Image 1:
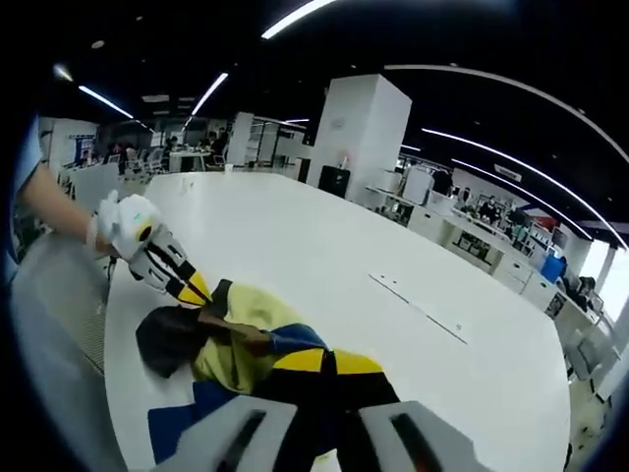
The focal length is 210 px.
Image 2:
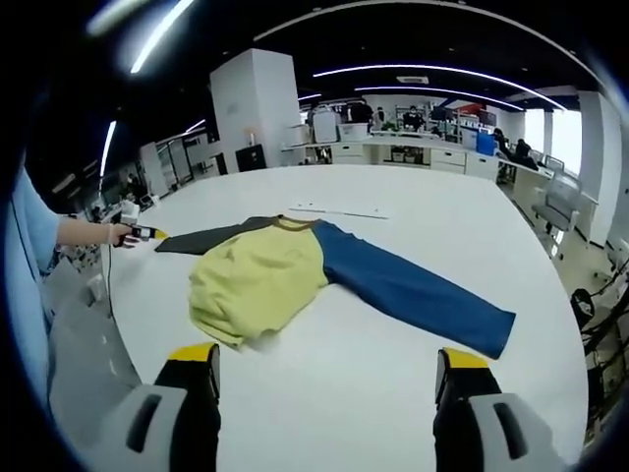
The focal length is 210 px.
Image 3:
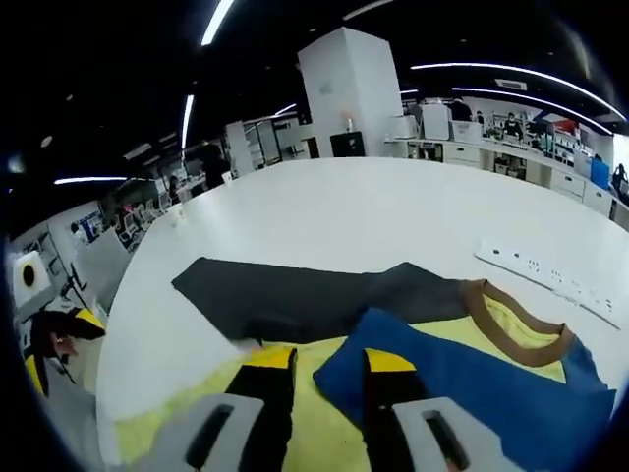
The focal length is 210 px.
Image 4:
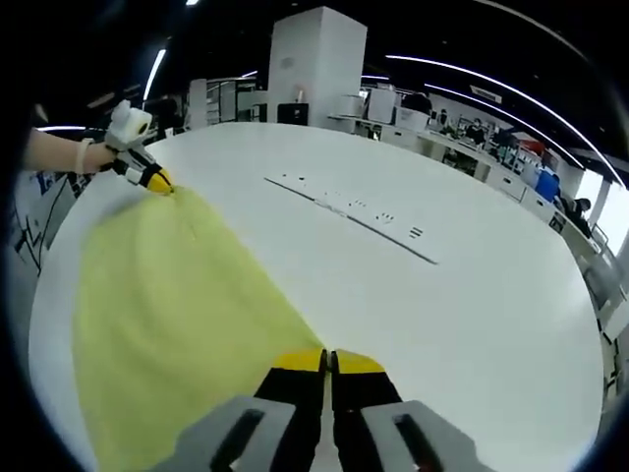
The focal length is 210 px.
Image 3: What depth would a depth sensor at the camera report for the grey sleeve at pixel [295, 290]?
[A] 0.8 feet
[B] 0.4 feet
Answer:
[A] 0.8 feet
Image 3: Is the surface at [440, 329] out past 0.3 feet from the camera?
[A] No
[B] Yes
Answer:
[B] Yes
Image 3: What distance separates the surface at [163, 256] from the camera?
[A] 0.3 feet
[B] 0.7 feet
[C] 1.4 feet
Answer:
[C] 1.4 feet
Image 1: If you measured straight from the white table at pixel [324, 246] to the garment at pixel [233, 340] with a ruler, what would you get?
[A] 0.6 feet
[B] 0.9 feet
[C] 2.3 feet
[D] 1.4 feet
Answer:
[D] 1.4 feet
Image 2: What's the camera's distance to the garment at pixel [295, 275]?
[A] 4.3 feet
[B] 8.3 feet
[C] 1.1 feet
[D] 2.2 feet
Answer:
[C] 1.1 feet
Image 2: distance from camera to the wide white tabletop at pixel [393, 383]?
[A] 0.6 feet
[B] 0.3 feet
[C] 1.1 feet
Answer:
[A] 0.6 feet
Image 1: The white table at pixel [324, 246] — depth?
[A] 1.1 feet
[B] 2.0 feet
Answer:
[B] 2.0 feet
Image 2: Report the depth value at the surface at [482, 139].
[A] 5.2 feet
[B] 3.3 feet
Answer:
[A] 5.2 feet
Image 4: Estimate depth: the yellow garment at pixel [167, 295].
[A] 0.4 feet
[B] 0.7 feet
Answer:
[A] 0.4 feet
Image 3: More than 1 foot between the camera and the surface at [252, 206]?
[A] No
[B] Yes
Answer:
[B] Yes
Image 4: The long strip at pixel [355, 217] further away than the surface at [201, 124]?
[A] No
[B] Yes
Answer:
[A] No
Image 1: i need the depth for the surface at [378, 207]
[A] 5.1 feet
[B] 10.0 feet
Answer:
[B] 10.0 feet
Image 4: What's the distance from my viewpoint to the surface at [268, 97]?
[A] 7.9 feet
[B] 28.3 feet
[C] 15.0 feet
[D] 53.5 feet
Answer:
[A] 7.9 feet
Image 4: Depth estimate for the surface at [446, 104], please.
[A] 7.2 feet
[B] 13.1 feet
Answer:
[B] 13.1 feet
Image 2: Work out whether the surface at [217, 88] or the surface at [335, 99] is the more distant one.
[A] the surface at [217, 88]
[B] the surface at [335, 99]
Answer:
[B] the surface at [335, 99]
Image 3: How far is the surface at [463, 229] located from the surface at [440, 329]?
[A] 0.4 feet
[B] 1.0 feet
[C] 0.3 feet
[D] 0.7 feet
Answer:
[D] 0.7 feet
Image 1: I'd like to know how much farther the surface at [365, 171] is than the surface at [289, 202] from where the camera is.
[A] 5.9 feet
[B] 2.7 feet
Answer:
[A] 5.9 feet
